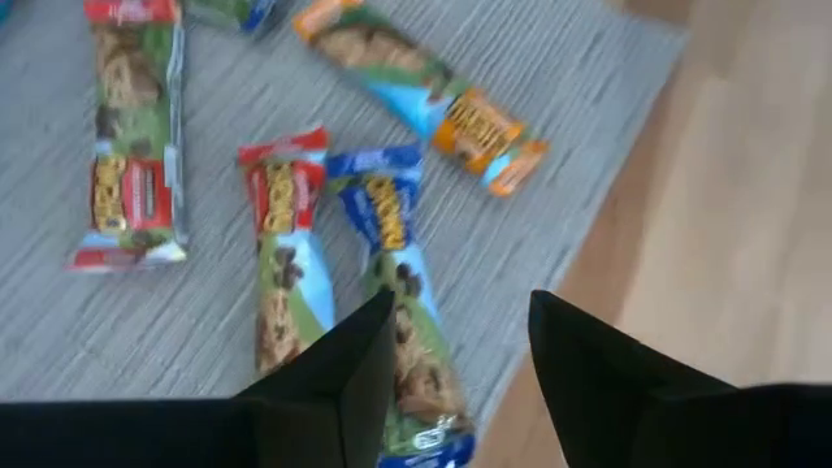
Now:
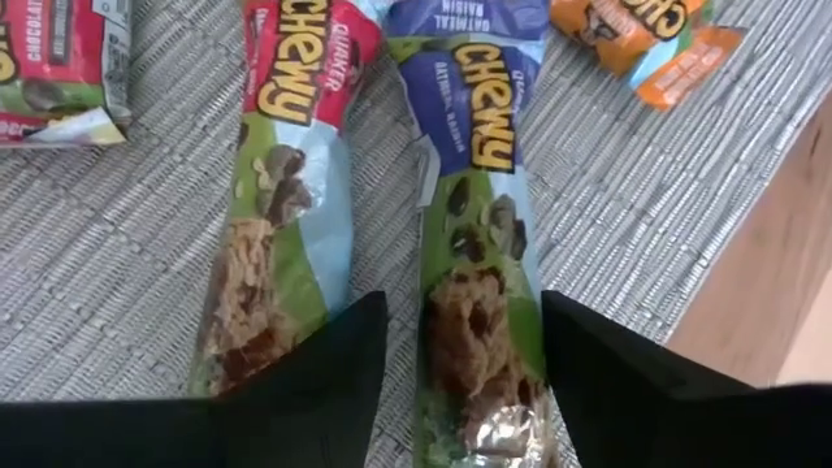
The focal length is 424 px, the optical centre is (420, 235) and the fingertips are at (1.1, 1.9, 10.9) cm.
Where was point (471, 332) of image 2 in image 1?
[397, 343]
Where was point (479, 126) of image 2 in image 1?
[383, 226]
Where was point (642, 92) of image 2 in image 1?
[493, 188]
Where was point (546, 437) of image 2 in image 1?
[454, 400]
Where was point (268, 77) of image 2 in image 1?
[266, 211]
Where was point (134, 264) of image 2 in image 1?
[193, 330]
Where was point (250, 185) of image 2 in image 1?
[269, 272]
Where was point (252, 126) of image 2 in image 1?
[264, 240]
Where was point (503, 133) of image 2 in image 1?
[398, 227]
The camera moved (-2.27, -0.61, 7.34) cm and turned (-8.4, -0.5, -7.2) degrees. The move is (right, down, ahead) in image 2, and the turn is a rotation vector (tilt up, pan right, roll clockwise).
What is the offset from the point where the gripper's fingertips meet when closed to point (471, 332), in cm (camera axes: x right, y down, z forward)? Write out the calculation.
Same point in image 1: (397, 343)
Lens distortion: small
Corrected for the turn = (397, 343) rotated by (8.4, 0.5, 7.2) degrees = (392, 275)
Shift in x = 392 − 471 = -79 px
Pixels from centre = 392 − 420 = -28 px
Depth = (focal length × move right − pixels from centre × move ahead) / shift = (424 × (-2.27) − (-28) × 7.34) / (-79) = (-962.48 − (-205.52)) / (-79) = -756.96 / (-79) = 9.6 cm
Right of the camera = (x − centre x) × depth / focal length = (471 − 420) × 9.6 / 424 = 1.2 cm
Down from the camera = (y − centre y) × depth / focal length = (332 − 235) × 9.6 / 424 = 2.2 cm
Offset = (right, down, depth) − fingertips = (1.2, 2.2, 9.6) − (1.1, 1.9, 10.9) = (0.1, 0.3, -1.3) cm
Would the fingertips close on that exact spot? yes
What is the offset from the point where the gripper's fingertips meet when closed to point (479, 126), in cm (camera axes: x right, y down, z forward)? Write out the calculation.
Same point in image 1: (383, 226)
Lens distortion: small
Corrected for the turn = (383, 226) rotated by (8.4, 0.5, 7.2) degrees = (392, 159)
Shift in x = 392 − 479 = -87 px
Pixels from centre = 392 − 420 = -28 px
Depth = (focal length × move right − pixels from centre × move ahead) / shift = (424 × (-2.27) − (-28) × 7.34) / (-87) = (-962.48 − (-205.52)) / (-87) = -756.96 / (-87) = 8.7 cm
Right of the camera = (x − centre x) × depth / focal length = (479 − 420) × 8.7 / 424 = 1.2 cm
Down from the camera = (y − centre y) × depth / focal length = (126 − 235) × 8.7 / 424 = -2.2 cm
Offset = (right, down, depth) − fingertips = (1.2, -2.2, 8.7) − (1.1, 1.9, 10.9) = (0.1, -4.1, -2.2) cm
Would the fingertips close on that exact spot? no
